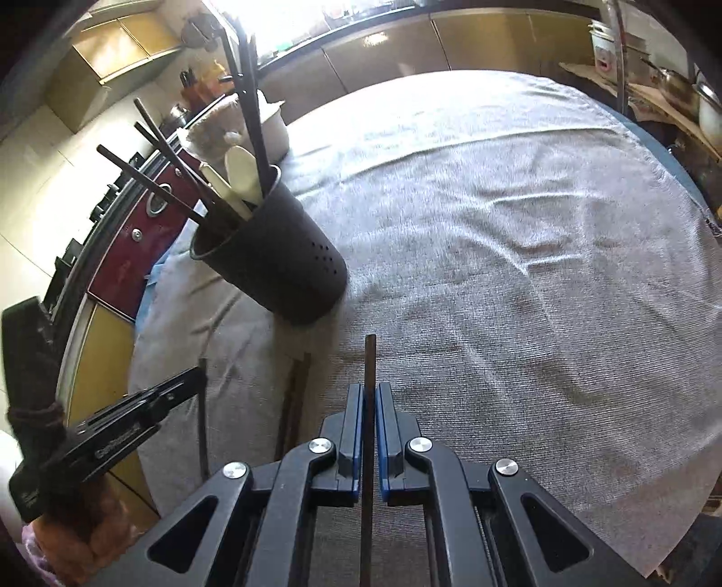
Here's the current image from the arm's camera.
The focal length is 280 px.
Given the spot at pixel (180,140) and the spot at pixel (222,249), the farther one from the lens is the spot at pixel (180,140).
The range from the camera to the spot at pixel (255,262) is 15.7 centimeters.
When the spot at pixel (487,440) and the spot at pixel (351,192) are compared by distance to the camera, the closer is the spot at pixel (487,440).
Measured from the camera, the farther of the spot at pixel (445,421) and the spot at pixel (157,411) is the spot at pixel (445,421).
